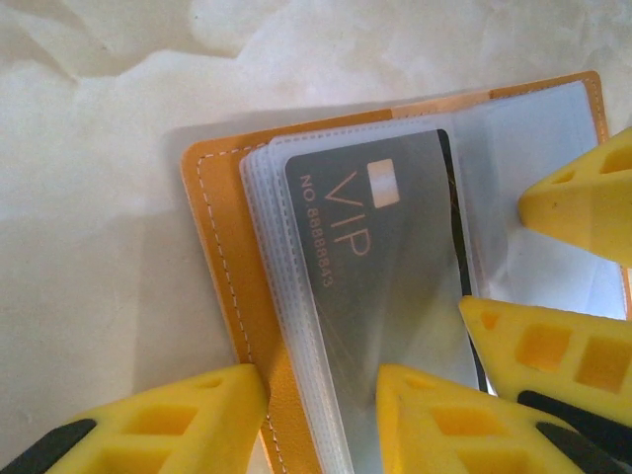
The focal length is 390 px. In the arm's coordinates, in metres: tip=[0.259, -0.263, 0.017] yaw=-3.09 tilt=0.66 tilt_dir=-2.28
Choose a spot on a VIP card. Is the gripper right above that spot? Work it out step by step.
VIP card: pixel (384, 276)
Where the gripper would land: (312, 382)
Error right in the image ≈ 0.016 m
Error up in the image ≈ 0.025 m
Image right, in the arm's axes = (cos(yaw), sin(yaw)) = (cos(-3.09), sin(-3.09)) = (-0.999, -0.052)
Image up, in the arm's axes = (-sin(yaw), cos(yaw)) = (0.052, -0.999)
Move = error right * image right + error up * image up = 0.016 * (-0.999, -0.052) + 0.025 * (0.052, -0.999) = (-0.015, -0.026) m
Goal = tip + move = (0.259, -0.263) + (-0.015, -0.026) = (0.244, -0.289) m
Length of the move = sqrt((-0.015)^2 + (-0.026)^2) = 0.030 m
Lined up (within 0.02 m)? 0.030 >= 0.02, so no
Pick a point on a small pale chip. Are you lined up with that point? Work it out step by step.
Small pale chip: pixel (383, 183)
Where the gripper would land: (312, 382)
Error right in the image ≈ 0.017 m
Error up in the image ≈ 0.048 m
Image right, in the arm's axes = (cos(yaw), sin(yaw)) = (cos(-3.09), sin(-3.09)) = (-0.999, -0.052)
Image up, in the arm's axes = (-sin(yaw), cos(yaw)) = (0.052, -0.999)
Move = error right * image right + error up * image up = 0.017 * (-0.999, -0.052) + 0.048 * (0.052, -0.999) = (-0.014, -0.049) m
Goal = tip + move = (0.259, -0.263) + (-0.014, -0.049) = (0.245, -0.312) m
Length of the move = sqrt((-0.014)^2 + (-0.049)^2) = 0.051 m
Lined up (within 0.02 m)? 0.051 >= 0.02, so no
